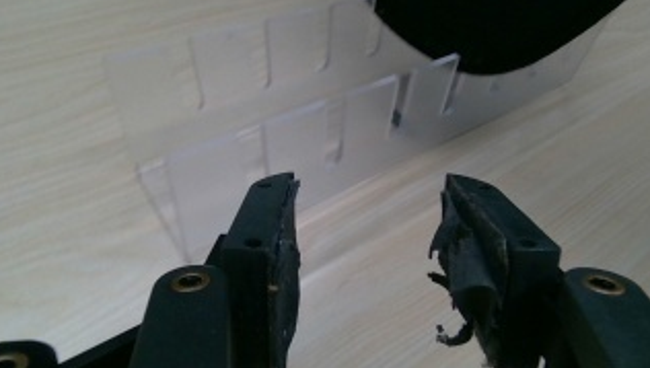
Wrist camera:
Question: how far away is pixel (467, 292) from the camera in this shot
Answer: Close to 82 mm.

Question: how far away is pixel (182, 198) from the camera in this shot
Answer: Close to 167 mm.

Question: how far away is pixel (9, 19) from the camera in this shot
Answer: Close to 318 mm.

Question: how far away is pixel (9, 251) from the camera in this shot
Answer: Close to 201 mm.

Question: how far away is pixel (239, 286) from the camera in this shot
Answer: Close to 76 mm.

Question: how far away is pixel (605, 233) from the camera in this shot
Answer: Close to 244 mm.

